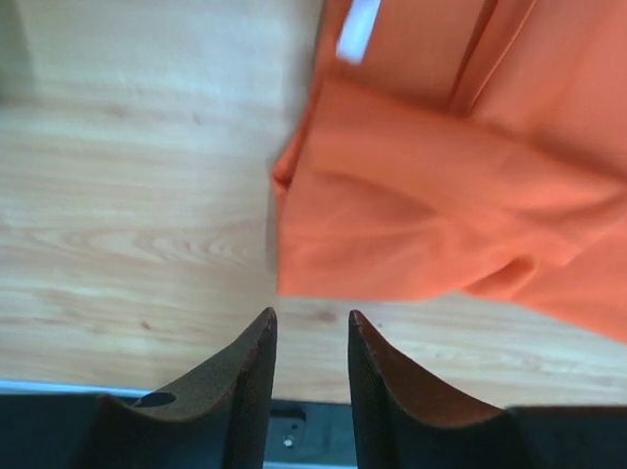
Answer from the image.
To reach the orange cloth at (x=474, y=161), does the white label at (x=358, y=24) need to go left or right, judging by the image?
Right
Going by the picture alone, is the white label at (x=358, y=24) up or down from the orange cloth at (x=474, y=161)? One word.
Up
